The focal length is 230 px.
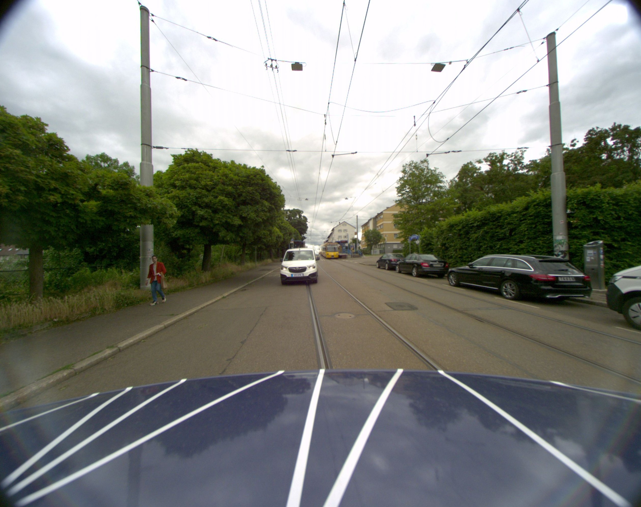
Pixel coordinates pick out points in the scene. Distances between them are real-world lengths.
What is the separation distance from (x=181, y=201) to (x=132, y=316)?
16.6 ft

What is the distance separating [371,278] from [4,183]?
40.2 feet

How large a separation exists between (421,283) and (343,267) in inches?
409

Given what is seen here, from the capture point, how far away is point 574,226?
900 cm

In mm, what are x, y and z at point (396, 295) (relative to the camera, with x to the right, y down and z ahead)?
(2684, 1478, 8074)

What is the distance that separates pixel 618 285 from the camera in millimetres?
4677

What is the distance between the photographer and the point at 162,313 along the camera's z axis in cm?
684

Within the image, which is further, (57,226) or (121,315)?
(121,315)

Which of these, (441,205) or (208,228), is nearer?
(208,228)

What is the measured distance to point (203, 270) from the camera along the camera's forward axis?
1346 cm

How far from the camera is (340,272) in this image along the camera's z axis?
16.9m

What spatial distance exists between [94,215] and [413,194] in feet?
89.4

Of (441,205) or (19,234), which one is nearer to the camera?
(19,234)

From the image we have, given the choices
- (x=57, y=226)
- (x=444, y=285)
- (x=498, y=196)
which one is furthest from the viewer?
(x=498, y=196)

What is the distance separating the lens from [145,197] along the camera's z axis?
637cm

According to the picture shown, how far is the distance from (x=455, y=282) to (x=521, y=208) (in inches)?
204

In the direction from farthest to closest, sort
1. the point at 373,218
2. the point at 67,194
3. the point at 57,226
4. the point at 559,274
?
the point at 373,218
the point at 559,274
the point at 57,226
the point at 67,194

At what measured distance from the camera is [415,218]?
2812 centimetres

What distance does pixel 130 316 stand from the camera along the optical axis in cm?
648

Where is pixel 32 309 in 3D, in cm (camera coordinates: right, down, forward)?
(-645, 124, 522)

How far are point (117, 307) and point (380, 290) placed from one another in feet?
28.6

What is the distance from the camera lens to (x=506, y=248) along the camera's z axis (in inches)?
475

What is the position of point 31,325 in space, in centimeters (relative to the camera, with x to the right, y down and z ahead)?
(-603, 150, 488)
